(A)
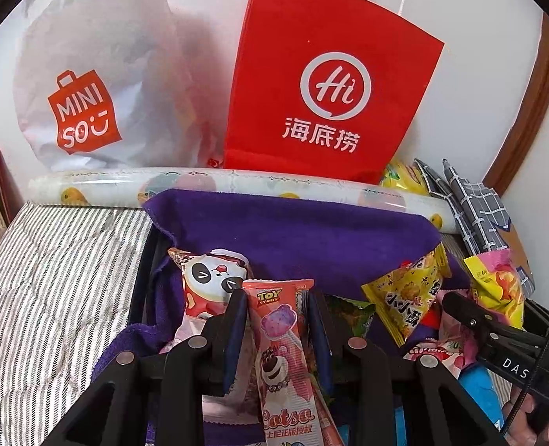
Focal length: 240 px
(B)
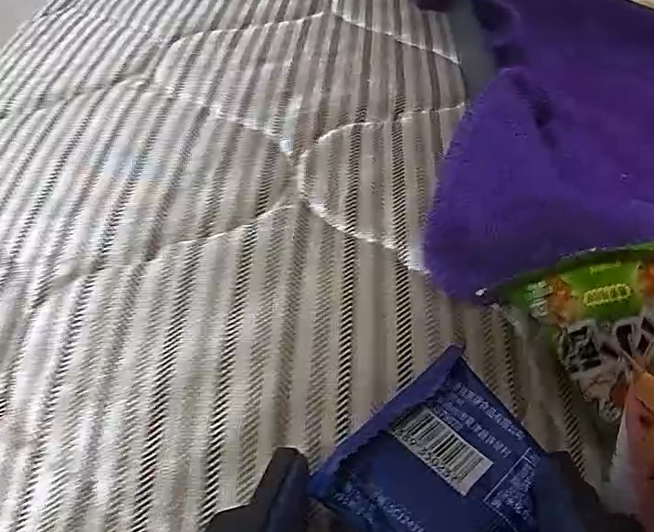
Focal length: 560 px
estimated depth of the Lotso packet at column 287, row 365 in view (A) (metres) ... 0.09
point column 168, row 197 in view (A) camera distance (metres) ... 0.21
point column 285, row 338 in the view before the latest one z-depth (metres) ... 0.10
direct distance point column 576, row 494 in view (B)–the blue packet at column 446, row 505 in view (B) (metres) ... 0.03
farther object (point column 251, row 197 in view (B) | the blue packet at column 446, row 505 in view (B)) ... point column 251, row 197 in view (B)
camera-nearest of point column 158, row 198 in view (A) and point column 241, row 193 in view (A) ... point column 158, row 198 in view (A)
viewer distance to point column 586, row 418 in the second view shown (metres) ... 0.14
